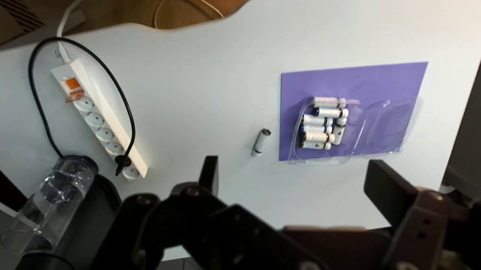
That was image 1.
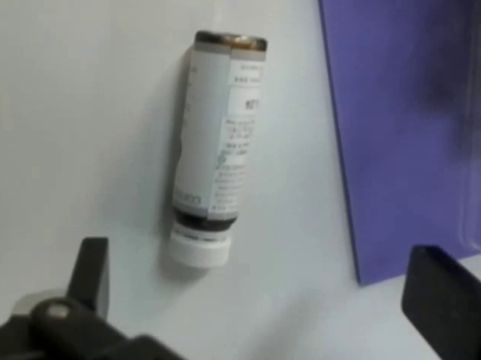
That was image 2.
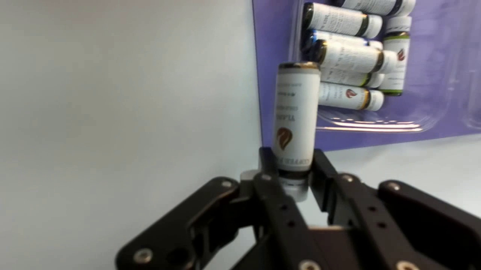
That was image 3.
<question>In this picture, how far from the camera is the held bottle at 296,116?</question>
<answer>around 0.147 metres</answer>
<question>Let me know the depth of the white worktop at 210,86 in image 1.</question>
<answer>around 0.617 metres</answer>
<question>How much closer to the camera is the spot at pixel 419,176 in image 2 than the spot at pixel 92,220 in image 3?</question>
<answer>0.069 metres</answer>
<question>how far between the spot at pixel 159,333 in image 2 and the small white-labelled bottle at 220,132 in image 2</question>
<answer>around 0.090 metres</answer>
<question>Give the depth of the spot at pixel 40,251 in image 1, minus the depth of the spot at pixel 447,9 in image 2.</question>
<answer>0.338 metres</answer>
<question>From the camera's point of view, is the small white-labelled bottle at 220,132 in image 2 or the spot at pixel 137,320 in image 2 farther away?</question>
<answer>the spot at pixel 137,320 in image 2</answer>
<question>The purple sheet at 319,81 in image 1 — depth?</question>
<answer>around 0.622 metres</answer>
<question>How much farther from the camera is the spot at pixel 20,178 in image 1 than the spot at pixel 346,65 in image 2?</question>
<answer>0.536 metres</answer>
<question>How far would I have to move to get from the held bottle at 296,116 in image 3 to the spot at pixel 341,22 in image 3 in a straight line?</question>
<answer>around 0.166 metres</answer>
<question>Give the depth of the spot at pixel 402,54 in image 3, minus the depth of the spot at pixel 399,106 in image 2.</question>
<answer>0.059 metres</answer>
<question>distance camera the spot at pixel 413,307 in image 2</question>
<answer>around 0.164 metres</answer>
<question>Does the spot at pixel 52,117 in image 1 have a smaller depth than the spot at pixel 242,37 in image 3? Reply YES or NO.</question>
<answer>NO</answer>
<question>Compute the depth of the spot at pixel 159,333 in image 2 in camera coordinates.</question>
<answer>around 0.218 metres</answer>
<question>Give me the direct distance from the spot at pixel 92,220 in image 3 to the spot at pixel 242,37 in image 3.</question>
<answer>around 0.251 metres</answer>
